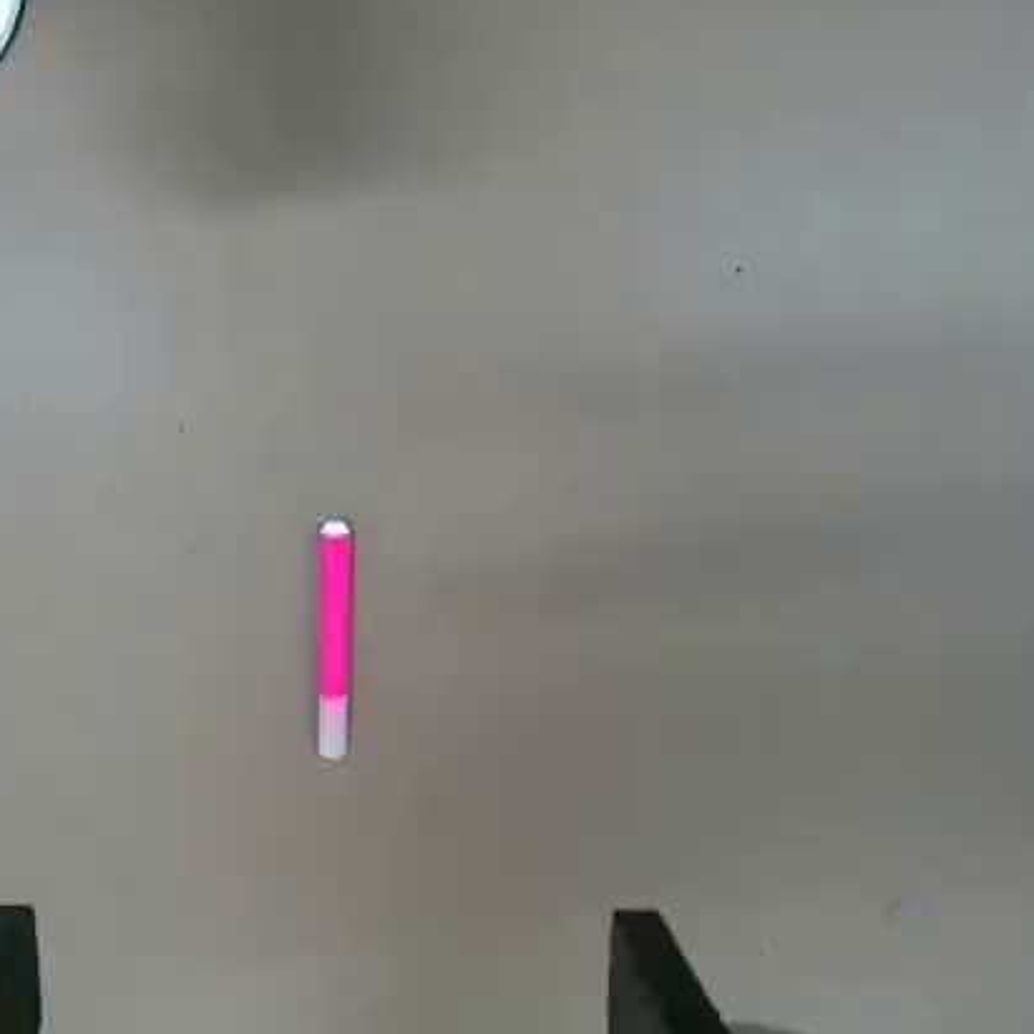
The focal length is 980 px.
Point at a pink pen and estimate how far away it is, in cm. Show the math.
Position in the image: (335, 640)
Endpoints: (332, 758), (337, 522)
Apparent span = sqrt((337 - 332)^2 + (758 - 522)^2) = 236 px
True span ≈ 13.5 cm
Depth = focal length * true span / apparent span = 980 * 13.5 / 236 = 56.1 cm
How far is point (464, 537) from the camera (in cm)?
53.2
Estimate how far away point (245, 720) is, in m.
0.555
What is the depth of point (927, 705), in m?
0.569
